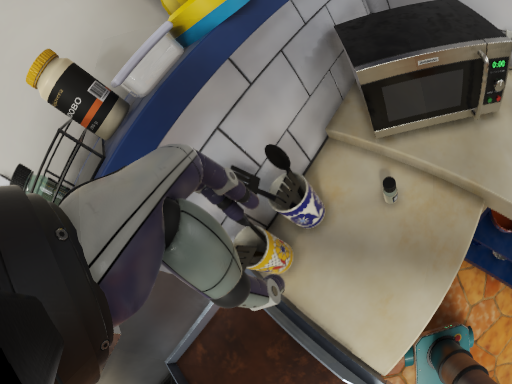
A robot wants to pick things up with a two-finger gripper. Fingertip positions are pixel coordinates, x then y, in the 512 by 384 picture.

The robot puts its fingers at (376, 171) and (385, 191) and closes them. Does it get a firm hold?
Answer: No

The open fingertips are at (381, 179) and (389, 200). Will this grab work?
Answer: Yes

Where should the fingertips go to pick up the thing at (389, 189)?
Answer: [[380, 189], [399, 186]]

